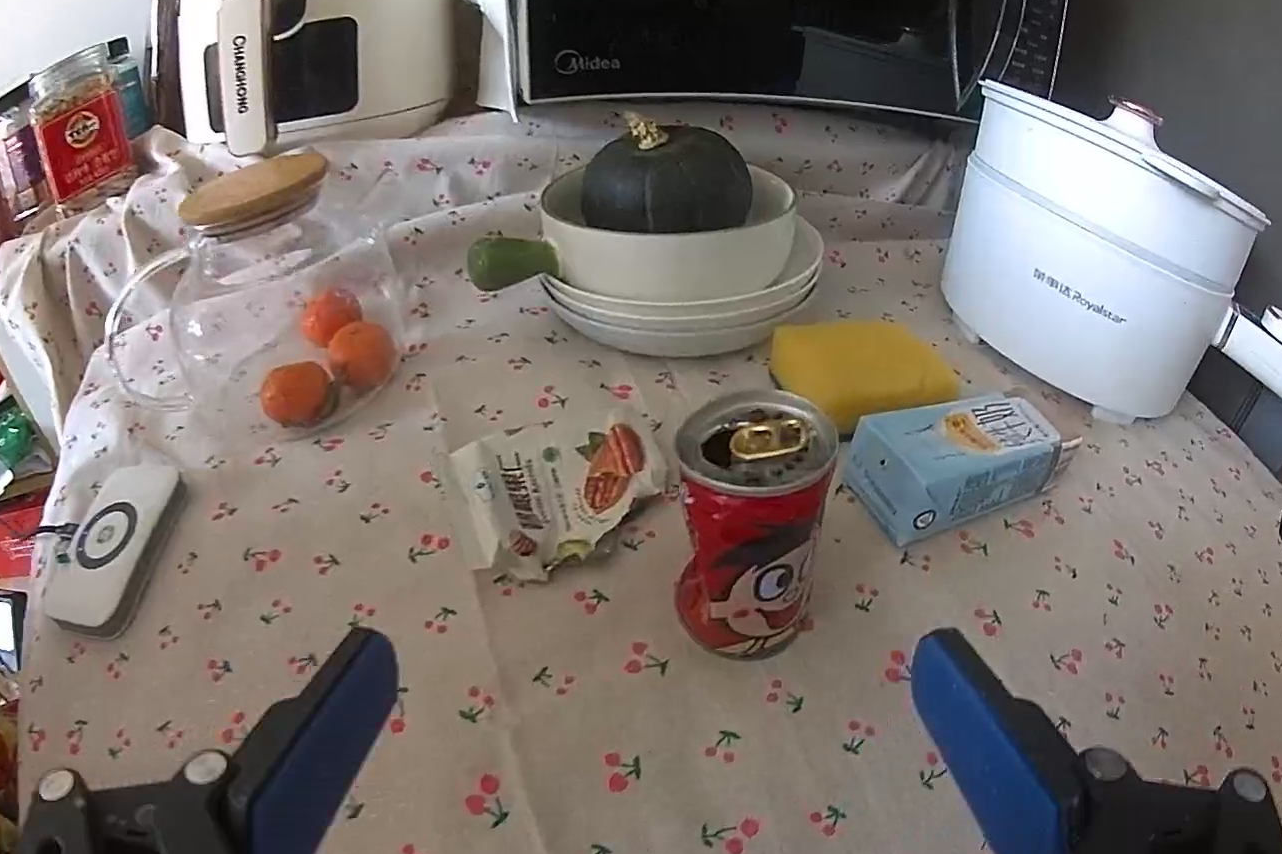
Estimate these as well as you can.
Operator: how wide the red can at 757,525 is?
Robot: 3.9 centimeters
